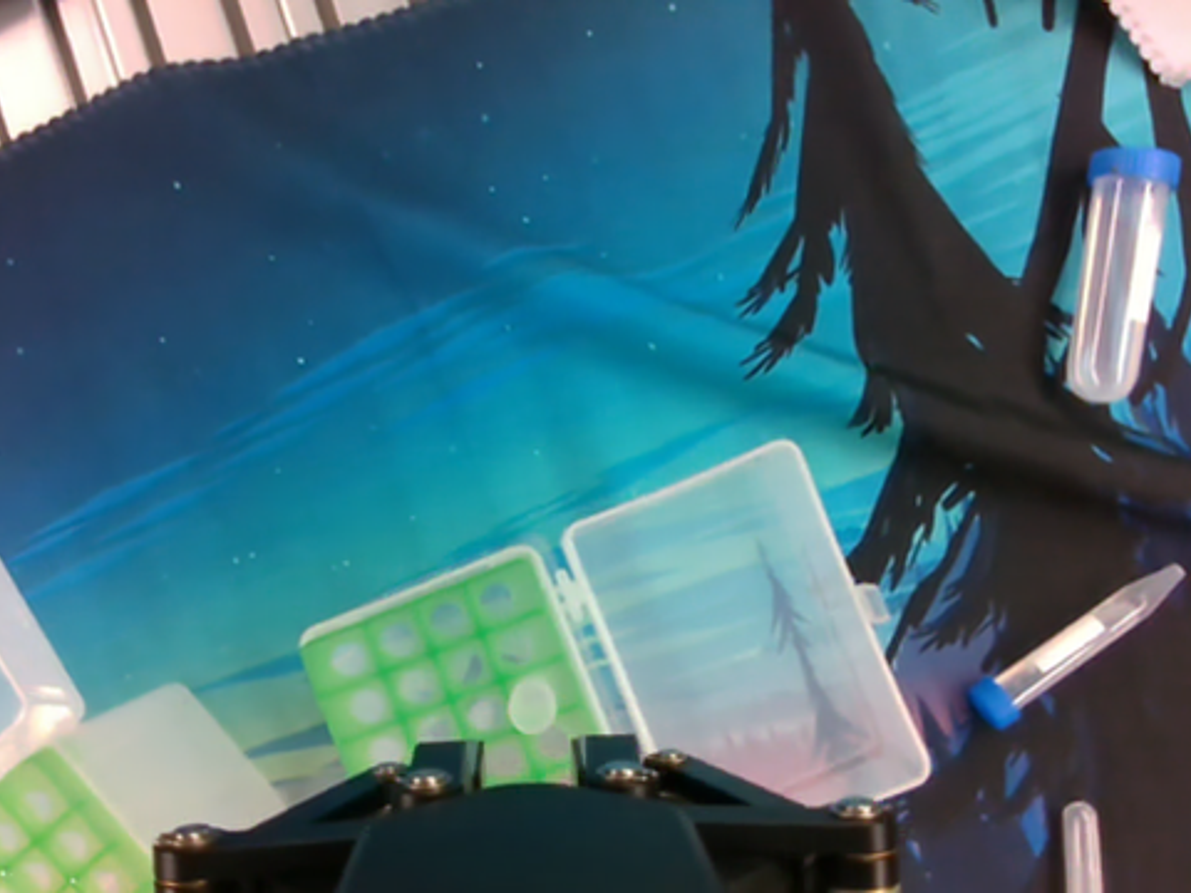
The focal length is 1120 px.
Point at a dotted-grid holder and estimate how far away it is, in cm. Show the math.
Pixel: (445, 666)
Endpoints: (337, 743), (571, 652)
Span in pixels = √((571 - 337)² + (743 - 652)²) = 251 px
True span ≈ 8.5 cm
Depth = focal length · true span / span in pixels = 1120 · 8.5 / 251 = 37.9 cm
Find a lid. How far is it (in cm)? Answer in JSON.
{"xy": [755, 678], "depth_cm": 50.0}
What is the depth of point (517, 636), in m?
0.372
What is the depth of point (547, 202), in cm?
50.0
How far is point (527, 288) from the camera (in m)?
0.500
